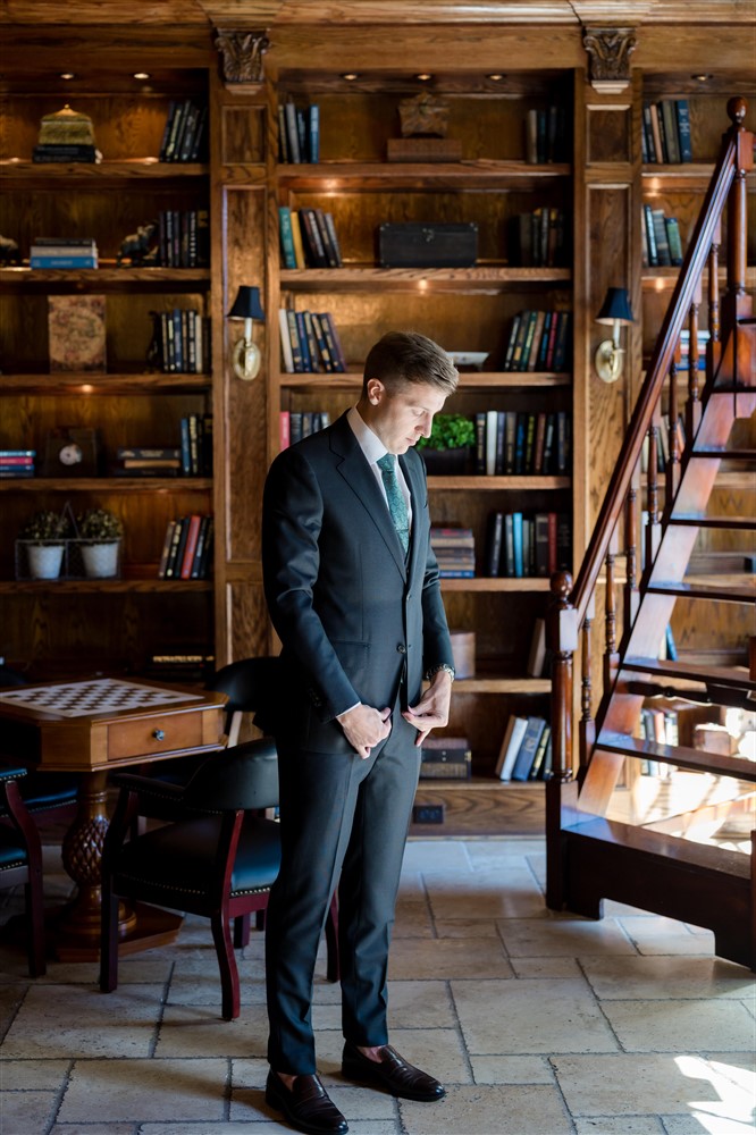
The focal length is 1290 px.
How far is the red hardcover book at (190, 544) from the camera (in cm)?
548.4
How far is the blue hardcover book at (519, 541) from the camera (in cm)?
557.4
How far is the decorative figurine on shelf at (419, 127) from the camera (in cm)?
541.4
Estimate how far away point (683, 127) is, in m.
5.504
